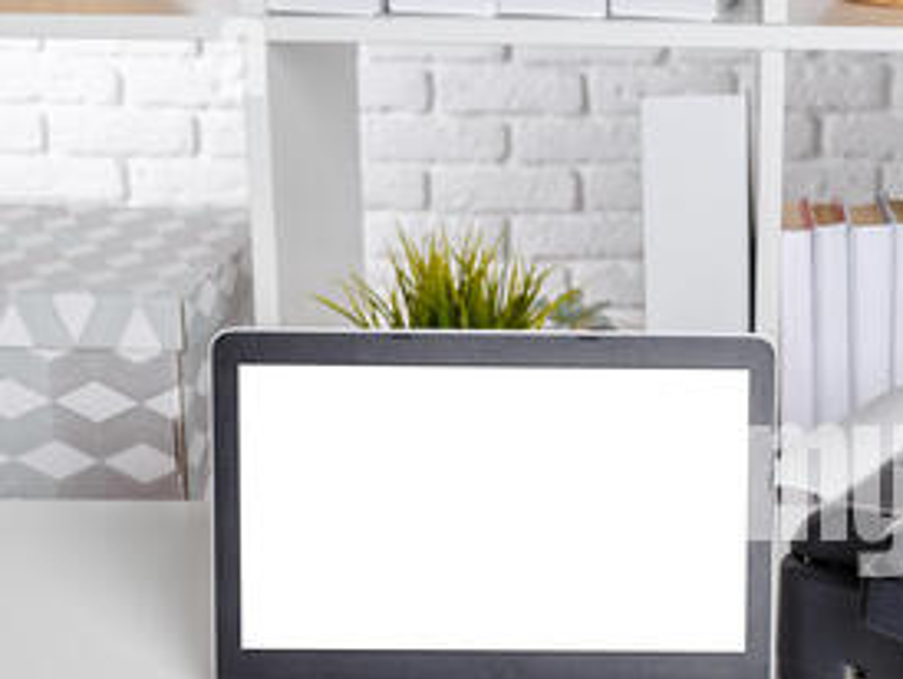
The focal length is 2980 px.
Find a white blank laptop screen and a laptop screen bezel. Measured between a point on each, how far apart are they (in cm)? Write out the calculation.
White blank laptop screen: pixel (495, 509), depth ≈ 154.2 cm
Laptop screen bezel: pixel (463, 660), depth ≈ 153.6 cm
Gap in the image plane ≈ 8.0 cm
Depth gap = 154.2 − 153.6 = 0.6 cm
Total distance = √(gap in the image plane² + depth gap²) = √(8.0² + 0.6²) = 8.0 cm
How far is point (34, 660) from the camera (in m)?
1.598
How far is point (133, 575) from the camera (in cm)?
172.3
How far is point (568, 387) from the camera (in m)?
1.539
